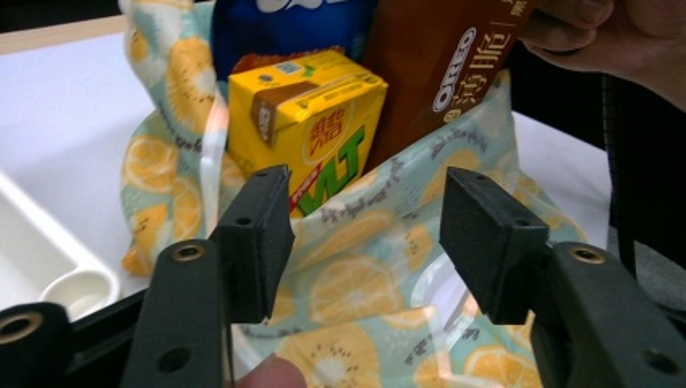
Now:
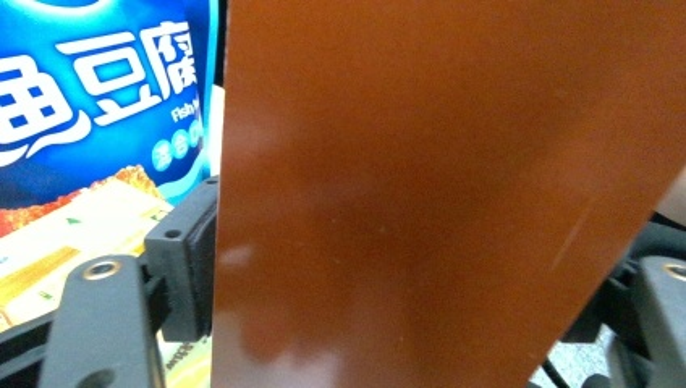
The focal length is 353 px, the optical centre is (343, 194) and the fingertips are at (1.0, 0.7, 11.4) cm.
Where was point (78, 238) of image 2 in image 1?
[315, 78]
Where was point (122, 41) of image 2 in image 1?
out of view
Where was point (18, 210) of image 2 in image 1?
[264, 57]
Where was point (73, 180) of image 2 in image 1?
[305, 39]
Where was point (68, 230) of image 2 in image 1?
[306, 73]
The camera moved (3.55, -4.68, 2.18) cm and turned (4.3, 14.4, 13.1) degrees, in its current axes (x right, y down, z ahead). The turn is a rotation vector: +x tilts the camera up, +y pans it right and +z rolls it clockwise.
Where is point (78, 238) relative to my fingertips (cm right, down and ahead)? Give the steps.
Match in image 1: (315, 78)
Lens distortion: small
With the camera's turn undone = (315, 78) rotated by (-4.3, -14.4, -13.1) degrees = (200, 120)
Parallax in x = 200 - 78 = 122 px
Pixels from centre = 200 - 343 = -143 px
Depth = (focal length * move right - pixels from centre * move ahead) / parallax = (353 * 3.55 - (-143) * 2.18) / 122 = (1253.15 - (-311.74)) / 122 = 1564.89 / 122 = 12.8 cm
Right of the camera = (x - centre x) * depth / focal length = (78 - 343) * 12.8 / 353 = -9.6 cm
Down from the camera = (y - centre y) * depth / focal length = (238 - 194) * 12.8 / 353 = 1.6 cm
Offset = (right, down, depth) - fingertips = (-9.6, 1.6, 12.8) - (1.0, 0.7, 11.4) = (-10.6, 0.9, 1.4) cm
Between the fingers? no
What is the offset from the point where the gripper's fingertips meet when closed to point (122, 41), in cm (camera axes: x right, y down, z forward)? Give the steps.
Match in image 1: out of view, so can't triangulate
Depth: about 16.5 cm
Right of the camera: about -10.5 cm
Down from the camera: about -7.3 cm
Offset = (right, down, depth) - fingertips = (-10.5, -7.3, 16.5) - (1.0, 0.7, 11.4) = (-11.5, -8.0, 5.1) cm
Between the fingers? no
